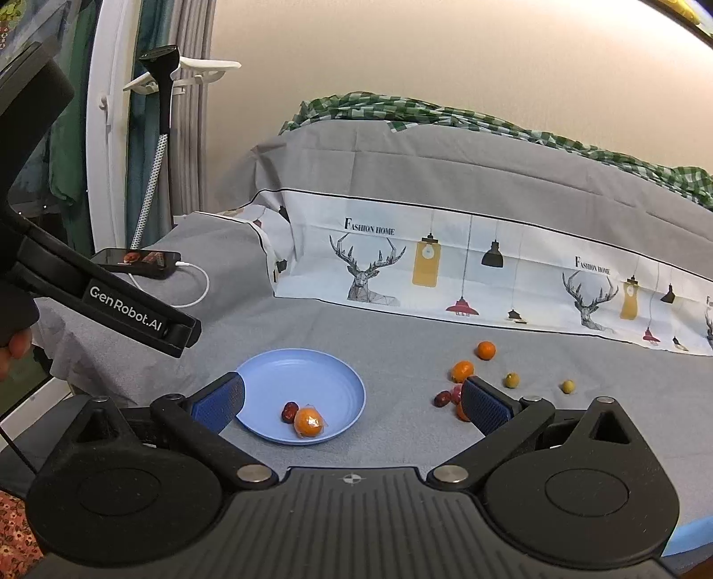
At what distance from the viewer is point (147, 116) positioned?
0.774 m

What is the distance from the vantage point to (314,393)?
485 mm

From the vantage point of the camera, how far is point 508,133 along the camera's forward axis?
2.523 feet

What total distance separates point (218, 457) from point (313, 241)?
2.589ft

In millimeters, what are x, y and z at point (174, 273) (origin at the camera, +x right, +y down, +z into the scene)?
(-281, -40, 468)

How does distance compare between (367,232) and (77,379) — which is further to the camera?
(367,232)

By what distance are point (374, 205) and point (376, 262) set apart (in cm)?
14.5

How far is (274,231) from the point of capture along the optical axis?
30.24 inches

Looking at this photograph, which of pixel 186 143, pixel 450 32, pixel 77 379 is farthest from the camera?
pixel 186 143

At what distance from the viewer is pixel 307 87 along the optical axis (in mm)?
911

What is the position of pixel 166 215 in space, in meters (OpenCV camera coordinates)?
(-0.616, -0.276, 0.953)

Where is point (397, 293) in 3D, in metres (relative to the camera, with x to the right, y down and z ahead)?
(0.107, -0.014, 0.809)

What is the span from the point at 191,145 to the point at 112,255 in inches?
28.99

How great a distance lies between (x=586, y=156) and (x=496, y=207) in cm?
37.7

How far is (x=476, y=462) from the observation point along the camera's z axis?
6.1cm

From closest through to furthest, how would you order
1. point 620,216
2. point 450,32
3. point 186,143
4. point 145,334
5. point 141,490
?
point 141,490 → point 145,334 → point 620,216 → point 450,32 → point 186,143

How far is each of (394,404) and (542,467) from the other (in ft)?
1.484

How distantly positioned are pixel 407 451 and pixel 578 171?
0.804 meters

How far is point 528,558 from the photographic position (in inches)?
1.30

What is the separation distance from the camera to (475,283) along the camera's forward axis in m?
0.799

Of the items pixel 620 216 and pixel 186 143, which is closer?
pixel 620 216

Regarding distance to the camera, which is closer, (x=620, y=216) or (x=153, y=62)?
(x=153, y=62)

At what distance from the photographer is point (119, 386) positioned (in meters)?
0.316
